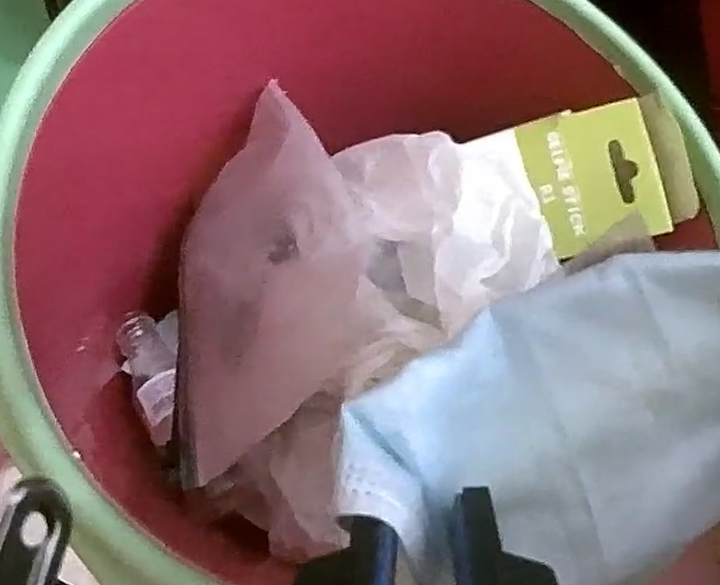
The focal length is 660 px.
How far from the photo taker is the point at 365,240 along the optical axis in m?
0.209

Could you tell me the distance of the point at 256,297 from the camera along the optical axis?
0.775ft

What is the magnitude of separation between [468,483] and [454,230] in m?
0.103

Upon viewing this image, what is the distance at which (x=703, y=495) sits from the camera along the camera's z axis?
11.9cm

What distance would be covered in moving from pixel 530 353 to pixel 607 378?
1.6 centimetres

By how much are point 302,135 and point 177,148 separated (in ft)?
0.234

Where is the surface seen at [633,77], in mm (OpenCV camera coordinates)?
(101, -83, 223)

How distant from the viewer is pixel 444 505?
118 mm

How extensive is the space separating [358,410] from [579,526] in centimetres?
5.1

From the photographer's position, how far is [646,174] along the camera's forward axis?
21.1cm

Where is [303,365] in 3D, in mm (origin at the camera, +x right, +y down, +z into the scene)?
(-18, 23, 206)

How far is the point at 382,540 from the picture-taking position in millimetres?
102

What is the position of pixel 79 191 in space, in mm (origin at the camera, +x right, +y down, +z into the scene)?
(-100, -37, 217)

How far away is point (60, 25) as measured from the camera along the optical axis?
0.575ft

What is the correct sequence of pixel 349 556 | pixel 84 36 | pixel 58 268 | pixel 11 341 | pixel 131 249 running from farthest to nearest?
pixel 131 249
pixel 58 268
pixel 84 36
pixel 11 341
pixel 349 556

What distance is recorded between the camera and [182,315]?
0.910 ft

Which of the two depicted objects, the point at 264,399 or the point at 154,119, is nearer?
the point at 264,399

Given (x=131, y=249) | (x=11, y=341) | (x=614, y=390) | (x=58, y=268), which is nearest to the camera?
(x=614, y=390)

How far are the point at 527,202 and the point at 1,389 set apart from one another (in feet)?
0.586

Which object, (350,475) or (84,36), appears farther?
(84,36)

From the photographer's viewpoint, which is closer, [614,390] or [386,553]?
[386,553]

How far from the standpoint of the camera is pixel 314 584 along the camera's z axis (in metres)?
0.093

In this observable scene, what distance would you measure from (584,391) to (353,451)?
4.7cm
